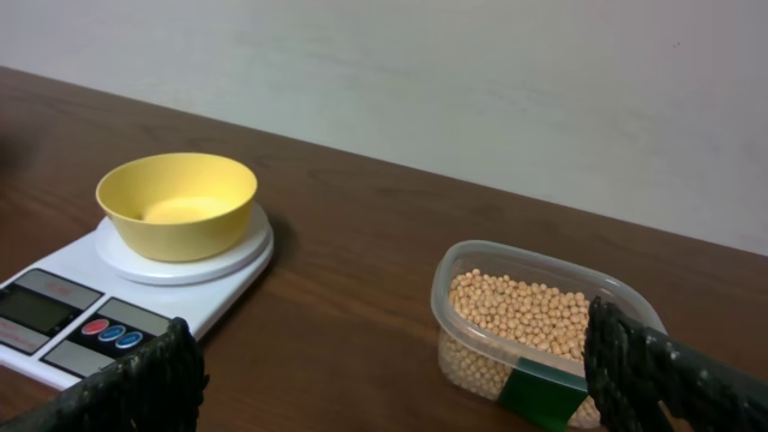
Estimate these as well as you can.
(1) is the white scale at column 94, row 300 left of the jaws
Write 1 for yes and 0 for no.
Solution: 1
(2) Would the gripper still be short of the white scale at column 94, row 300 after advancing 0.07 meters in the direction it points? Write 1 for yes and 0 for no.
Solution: 1
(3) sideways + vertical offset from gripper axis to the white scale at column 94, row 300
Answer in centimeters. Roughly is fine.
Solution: left 21 centimeters, then down 10 centimeters
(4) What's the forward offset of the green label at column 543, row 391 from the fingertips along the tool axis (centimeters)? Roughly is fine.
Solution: roughly 10 centimeters
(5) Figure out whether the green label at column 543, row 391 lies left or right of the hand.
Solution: right
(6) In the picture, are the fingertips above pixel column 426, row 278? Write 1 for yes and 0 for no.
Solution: 0
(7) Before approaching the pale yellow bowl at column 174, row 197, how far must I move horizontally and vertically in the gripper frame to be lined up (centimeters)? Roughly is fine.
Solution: left 19 centimeters, then down 7 centimeters
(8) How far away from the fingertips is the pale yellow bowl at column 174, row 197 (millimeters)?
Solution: roughly 333 millimeters
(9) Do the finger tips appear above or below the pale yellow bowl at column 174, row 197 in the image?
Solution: below
